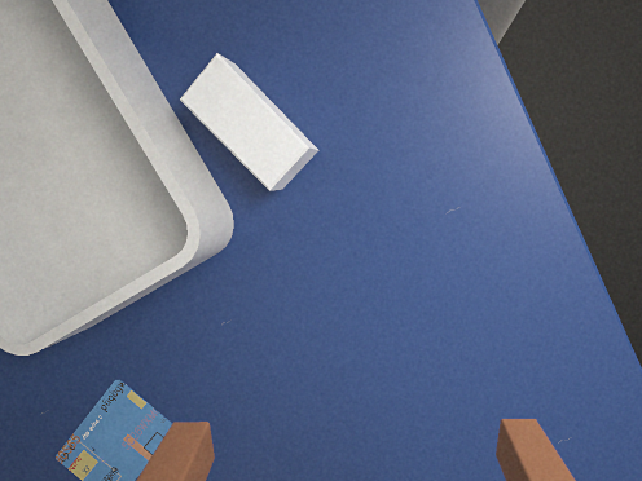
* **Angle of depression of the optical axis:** 75 degrees
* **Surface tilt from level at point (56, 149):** 0 degrees
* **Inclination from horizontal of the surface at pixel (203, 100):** 0 degrees
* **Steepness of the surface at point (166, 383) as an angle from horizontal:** 0 degrees
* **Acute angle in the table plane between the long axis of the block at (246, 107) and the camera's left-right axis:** 44 degrees
